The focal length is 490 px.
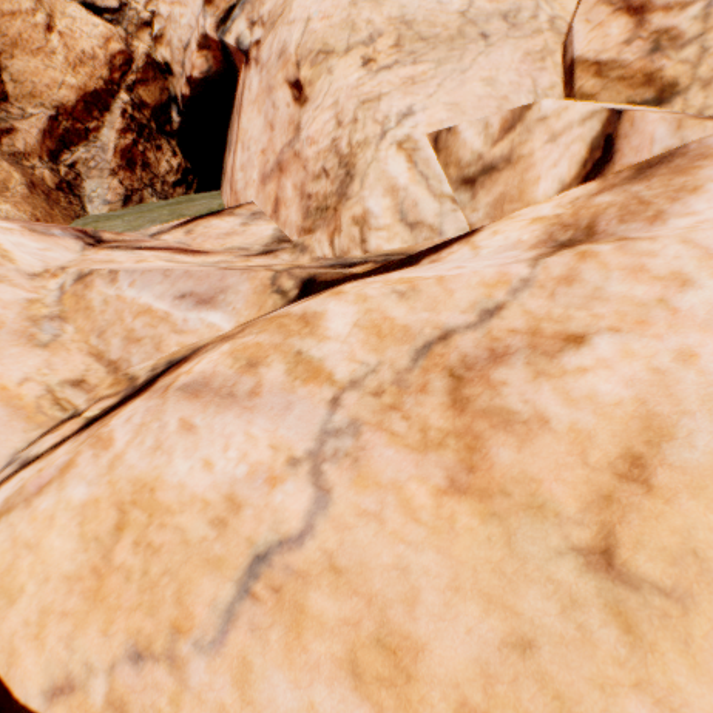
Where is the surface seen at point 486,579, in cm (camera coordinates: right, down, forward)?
(72, 122, 274)

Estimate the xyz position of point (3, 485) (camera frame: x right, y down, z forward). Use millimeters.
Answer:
(-3310, 1206, 4655)

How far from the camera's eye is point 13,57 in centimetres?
1359

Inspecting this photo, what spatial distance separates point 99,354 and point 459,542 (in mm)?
5873

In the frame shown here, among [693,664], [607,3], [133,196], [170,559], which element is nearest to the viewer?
[693,664]

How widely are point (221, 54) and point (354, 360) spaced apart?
45.7 feet

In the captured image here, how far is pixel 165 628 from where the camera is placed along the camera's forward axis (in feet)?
10.1

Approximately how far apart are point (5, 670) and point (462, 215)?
6488 millimetres

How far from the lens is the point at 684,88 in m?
6.18

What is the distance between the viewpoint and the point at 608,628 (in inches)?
94.1

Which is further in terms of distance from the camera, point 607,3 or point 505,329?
point 607,3

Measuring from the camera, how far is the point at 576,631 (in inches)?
96.2

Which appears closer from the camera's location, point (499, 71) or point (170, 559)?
point (170, 559)

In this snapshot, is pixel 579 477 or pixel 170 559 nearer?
pixel 579 477

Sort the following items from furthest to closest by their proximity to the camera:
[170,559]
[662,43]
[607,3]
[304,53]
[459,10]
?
[304,53], [459,10], [607,3], [662,43], [170,559]

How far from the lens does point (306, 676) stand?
2715mm

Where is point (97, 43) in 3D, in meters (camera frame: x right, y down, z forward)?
(-7.73, -9.36, 14.55)

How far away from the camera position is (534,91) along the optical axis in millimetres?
7701

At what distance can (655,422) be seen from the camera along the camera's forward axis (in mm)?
2803

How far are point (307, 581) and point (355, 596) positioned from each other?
324mm

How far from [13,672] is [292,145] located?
343 inches

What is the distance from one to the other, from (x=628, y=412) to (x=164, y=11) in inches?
768

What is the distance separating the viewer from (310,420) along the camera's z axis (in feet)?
12.7
